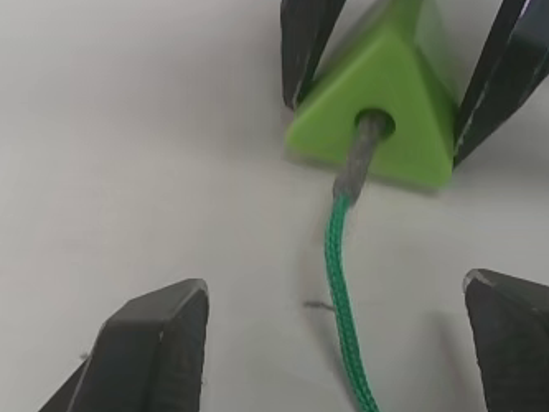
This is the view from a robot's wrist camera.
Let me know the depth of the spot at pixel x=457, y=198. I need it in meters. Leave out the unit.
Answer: 0.127
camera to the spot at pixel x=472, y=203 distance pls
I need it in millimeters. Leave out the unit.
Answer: 127
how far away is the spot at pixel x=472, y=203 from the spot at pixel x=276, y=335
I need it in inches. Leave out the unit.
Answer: 1.9
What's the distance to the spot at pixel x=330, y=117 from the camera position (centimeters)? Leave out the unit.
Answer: 12.1
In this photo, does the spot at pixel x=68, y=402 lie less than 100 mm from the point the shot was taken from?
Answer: yes
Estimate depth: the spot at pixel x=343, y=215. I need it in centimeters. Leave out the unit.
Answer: 11.9
